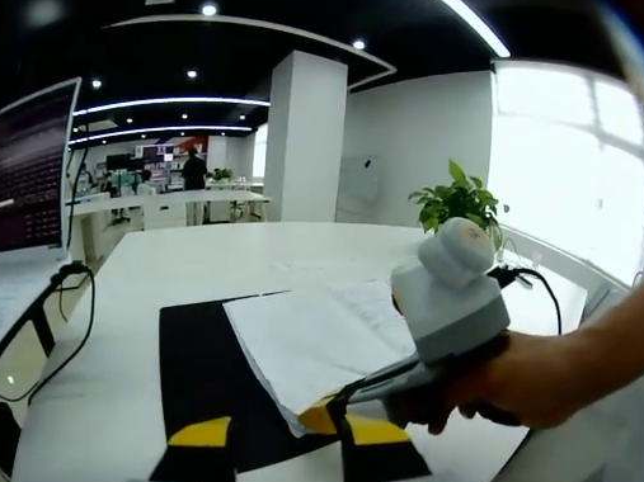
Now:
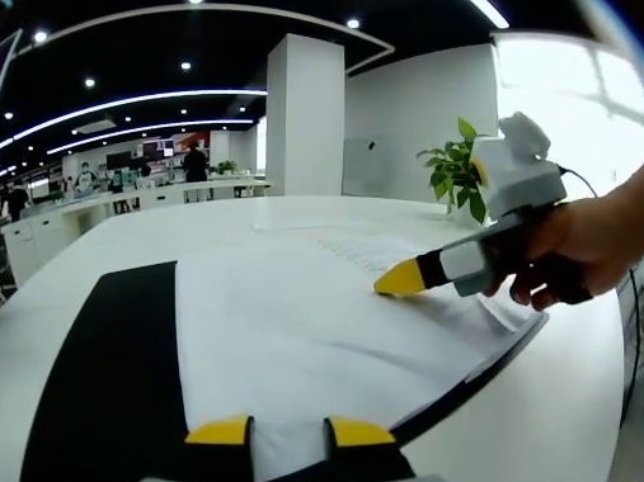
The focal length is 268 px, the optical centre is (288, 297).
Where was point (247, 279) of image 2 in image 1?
[283, 323]
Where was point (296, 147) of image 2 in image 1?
[295, 164]
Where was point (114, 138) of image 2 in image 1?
[114, 138]
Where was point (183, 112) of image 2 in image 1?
[184, 116]
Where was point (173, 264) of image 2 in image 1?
[220, 303]
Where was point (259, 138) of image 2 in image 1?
[257, 147]
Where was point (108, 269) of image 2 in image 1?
[163, 302]
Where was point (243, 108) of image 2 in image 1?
[243, 116]
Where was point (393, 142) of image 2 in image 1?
[388, 162]
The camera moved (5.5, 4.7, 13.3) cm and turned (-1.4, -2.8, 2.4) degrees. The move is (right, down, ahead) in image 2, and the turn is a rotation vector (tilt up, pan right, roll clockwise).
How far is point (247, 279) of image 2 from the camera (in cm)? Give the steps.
In image 1: (283, 323)
Lens distortion: small
With the camera's turn undone = (283, 323) rotated by (1.4, 2.8, -2.4) degrees = (297, 316)
Parallax in x = 297 - 247 = 50 px
Pixels from centre = 297 - 288 = 9 px
Depth = (focal length * move right - pixels from centre * move ahead) / parallax = (268 * 5.5 - 9 * 13.3) / 50 = (1474 - 119.7) / 50 = 1354.3 / 50 = 27.1 cm
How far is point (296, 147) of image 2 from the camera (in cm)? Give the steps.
In image 1: (295, 164)
Lens distortion: too large to triangulate
Depth: about 250.6 cm
